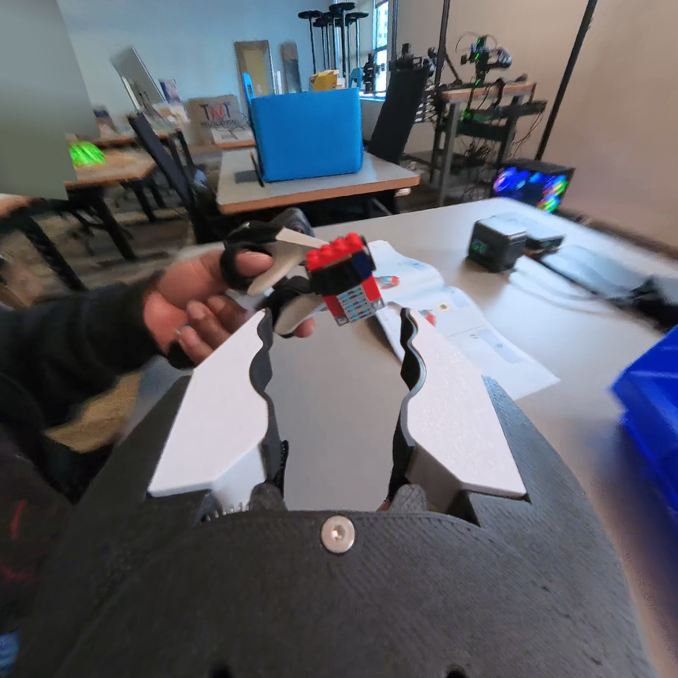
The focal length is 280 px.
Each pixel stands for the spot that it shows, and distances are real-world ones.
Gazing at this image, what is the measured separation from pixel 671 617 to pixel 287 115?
131.7 centimetres

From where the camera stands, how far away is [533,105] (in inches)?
88.41

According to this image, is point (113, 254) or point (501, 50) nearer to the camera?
point (501, 50)

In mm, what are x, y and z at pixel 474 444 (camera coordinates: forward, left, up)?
(71, -34, -27)

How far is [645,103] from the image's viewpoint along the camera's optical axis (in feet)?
6.237

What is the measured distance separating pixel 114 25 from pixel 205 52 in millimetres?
1245

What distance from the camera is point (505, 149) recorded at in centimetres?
249.7

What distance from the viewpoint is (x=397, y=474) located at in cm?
22.4

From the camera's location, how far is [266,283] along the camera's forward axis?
19.5cm

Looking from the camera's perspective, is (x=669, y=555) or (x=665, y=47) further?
(x=665, y=47)

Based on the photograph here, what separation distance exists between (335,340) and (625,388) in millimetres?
265

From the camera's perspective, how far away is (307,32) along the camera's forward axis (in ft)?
16.133

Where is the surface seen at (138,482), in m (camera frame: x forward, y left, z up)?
(0.061, 0.043, -0.031)

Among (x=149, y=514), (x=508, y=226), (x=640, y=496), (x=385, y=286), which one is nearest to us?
(x=149, y=514)

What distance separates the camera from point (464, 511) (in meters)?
0.061

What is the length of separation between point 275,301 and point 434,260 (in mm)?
340

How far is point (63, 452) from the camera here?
322mm

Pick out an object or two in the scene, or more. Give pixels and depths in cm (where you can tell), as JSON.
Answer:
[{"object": "blue bin", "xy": [306, 134], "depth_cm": 104.8}, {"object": "cardboard box", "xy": [216, 119]}, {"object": "instruction sheets", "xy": [440, 304], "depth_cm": 36.9}]
